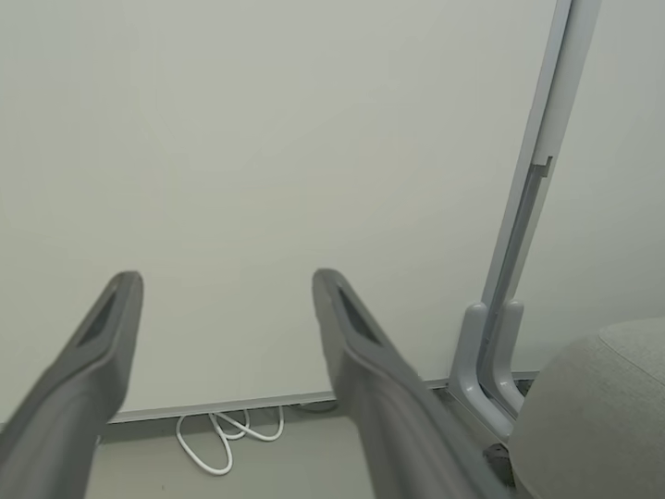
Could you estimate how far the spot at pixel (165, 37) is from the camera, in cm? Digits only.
52.8
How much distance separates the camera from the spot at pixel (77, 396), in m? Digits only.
0.068
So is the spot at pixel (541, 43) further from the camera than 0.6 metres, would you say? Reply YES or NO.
YES
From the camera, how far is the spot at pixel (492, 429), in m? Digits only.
0.858
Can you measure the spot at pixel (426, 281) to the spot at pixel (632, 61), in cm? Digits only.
46.5
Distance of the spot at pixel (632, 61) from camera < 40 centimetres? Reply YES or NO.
NO
